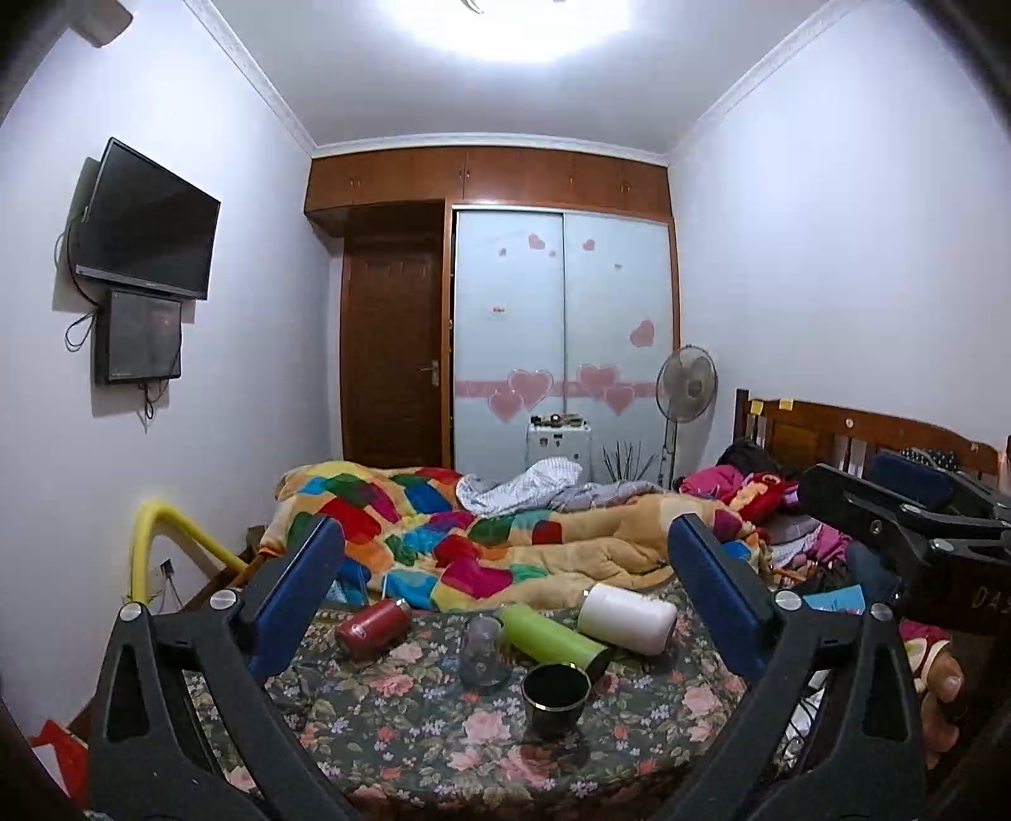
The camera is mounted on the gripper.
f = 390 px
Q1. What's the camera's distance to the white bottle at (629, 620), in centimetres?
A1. around 45.1 centimetres

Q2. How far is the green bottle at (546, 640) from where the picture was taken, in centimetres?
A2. around 44.1 centimetres

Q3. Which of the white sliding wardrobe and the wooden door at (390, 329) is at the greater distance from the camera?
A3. the wooden door

